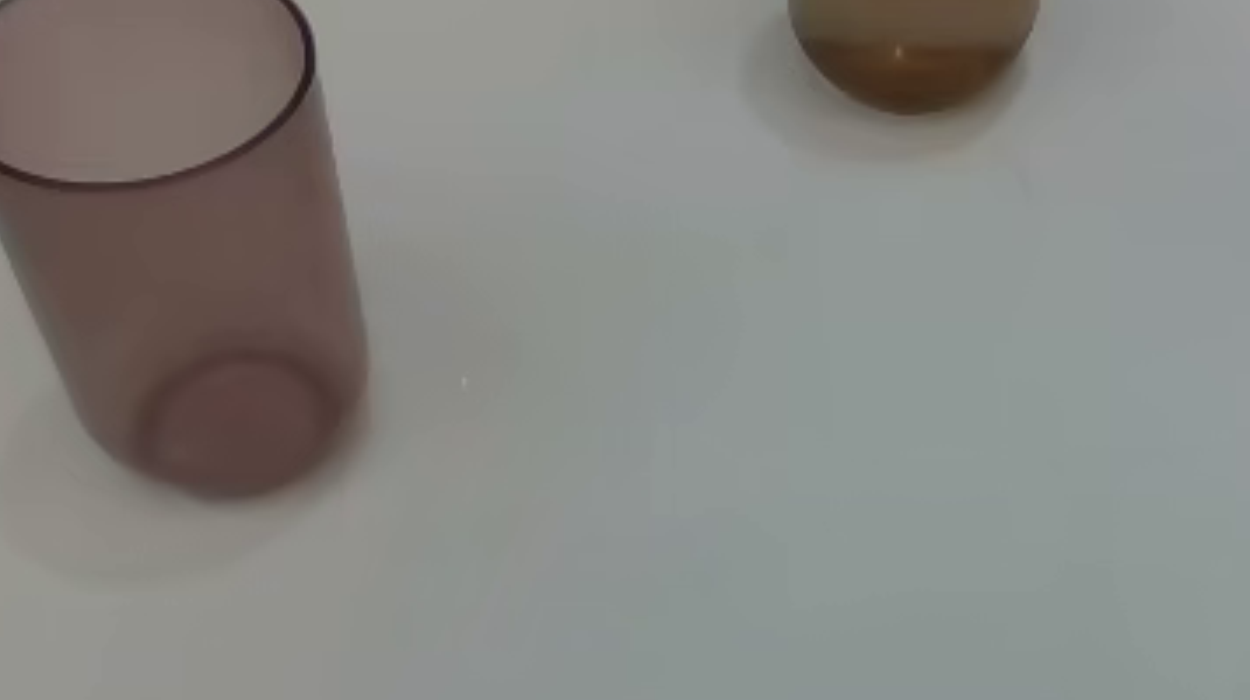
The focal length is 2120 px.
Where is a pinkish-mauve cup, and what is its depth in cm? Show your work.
Position in the image: (138, 120)
Edges: (24, 294), (331, 157)
Apparent size = √((331 - 24)² + (294 - 157)²) = 336 px
True size ≈ 6.0 cm
Distance = focal length × true size / apparent size = 2120 × 6.0 / 336 = 37.9 cm
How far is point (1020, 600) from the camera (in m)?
0.422
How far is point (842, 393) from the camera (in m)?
0.458
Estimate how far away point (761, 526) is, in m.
0.434
